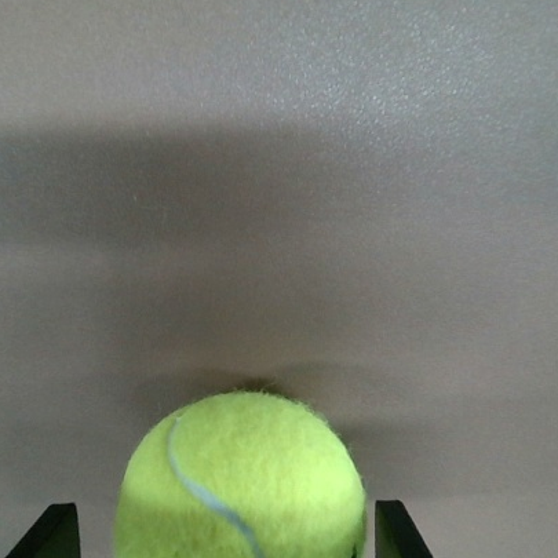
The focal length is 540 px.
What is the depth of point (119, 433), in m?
0.170
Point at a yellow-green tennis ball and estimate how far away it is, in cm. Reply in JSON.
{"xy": [241, 511], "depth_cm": 12.0}
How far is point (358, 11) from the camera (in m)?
0.130
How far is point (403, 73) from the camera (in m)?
0.135
